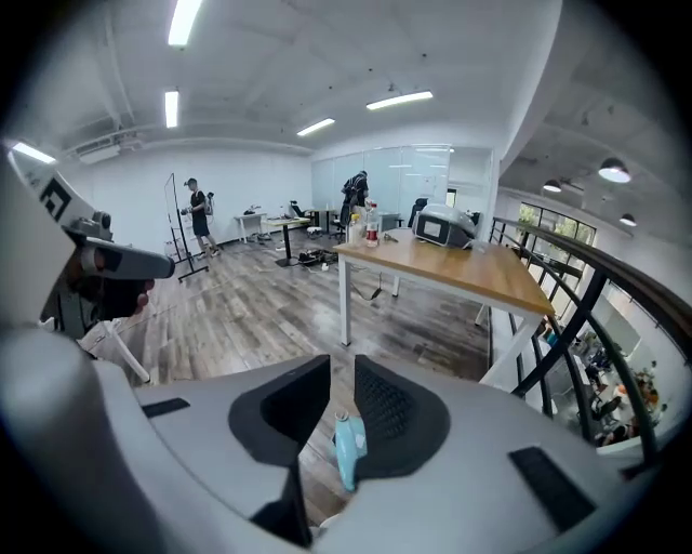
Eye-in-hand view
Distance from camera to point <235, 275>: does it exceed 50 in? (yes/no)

Yes

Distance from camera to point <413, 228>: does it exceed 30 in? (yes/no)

Yes

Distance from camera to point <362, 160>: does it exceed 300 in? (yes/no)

No

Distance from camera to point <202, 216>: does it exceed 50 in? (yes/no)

Yes

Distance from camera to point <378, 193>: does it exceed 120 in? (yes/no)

Yes

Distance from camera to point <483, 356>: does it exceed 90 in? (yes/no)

No

